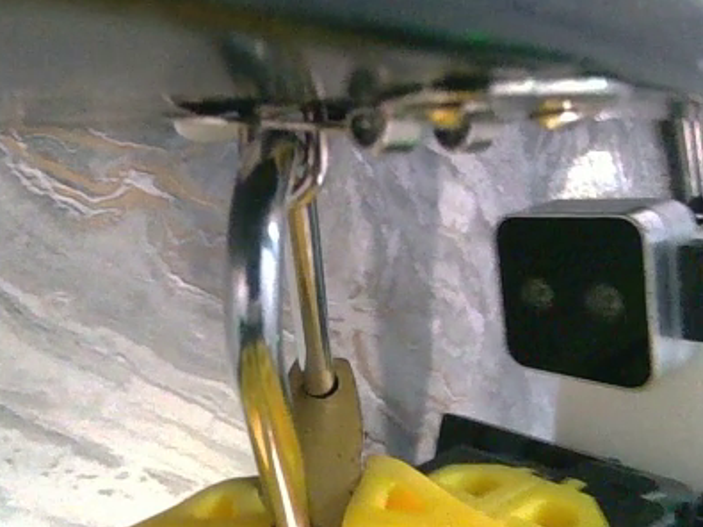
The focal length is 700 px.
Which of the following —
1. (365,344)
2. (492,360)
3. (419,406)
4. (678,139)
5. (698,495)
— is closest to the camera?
(698,495)

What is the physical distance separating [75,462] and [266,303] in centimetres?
7.3

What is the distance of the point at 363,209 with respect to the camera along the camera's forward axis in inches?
7.20

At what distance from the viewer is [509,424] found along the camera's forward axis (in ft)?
0.89

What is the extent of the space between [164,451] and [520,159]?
173mm

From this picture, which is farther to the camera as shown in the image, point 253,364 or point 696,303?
point 696,303

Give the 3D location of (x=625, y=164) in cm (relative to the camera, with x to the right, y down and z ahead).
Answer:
(13.5, -4.9, 35.7)

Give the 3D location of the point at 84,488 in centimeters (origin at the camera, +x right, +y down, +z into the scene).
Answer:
(-4.8, 4.0, 12.2)

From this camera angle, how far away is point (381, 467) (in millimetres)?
88

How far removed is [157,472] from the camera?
0.14m

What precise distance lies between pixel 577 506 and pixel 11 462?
4.25 inches

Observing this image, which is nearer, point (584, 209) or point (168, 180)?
point (168, 180)

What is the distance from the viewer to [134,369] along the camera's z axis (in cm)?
12.8

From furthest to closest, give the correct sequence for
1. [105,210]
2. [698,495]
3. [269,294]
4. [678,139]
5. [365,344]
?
[678,139], [365,344], [698,495], [105,210], [269,294]

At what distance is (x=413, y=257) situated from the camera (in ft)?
0.67

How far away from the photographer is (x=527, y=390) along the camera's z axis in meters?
0.28

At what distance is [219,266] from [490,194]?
0.410 ft

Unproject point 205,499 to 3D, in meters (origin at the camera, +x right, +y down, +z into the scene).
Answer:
(-0.017, 0.027, 0.081)

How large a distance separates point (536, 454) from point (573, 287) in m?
0.04

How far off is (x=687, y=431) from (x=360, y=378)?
79 mm

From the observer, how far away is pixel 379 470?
8.7 centimetres

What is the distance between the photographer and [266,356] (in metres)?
0.07

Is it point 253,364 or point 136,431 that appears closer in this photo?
point 253,364
